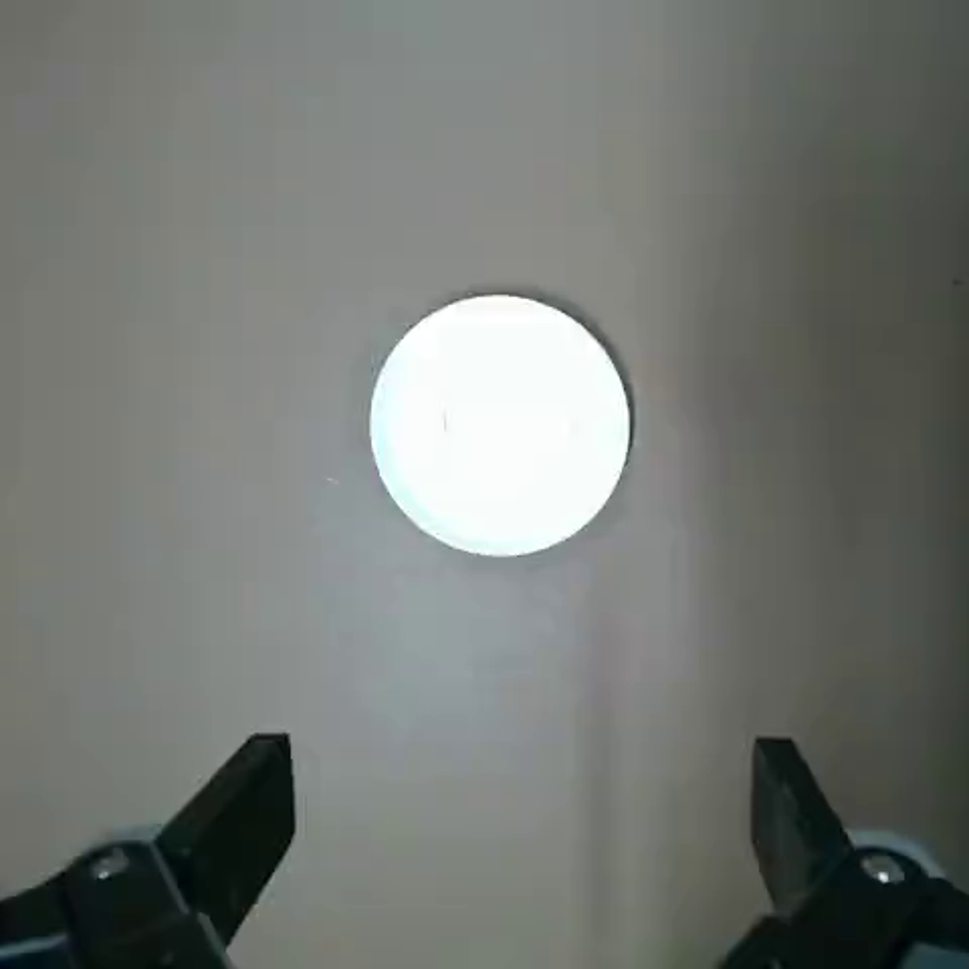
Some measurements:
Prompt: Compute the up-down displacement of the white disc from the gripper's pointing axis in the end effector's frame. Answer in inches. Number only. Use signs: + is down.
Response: -2.0

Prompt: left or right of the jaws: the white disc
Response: left

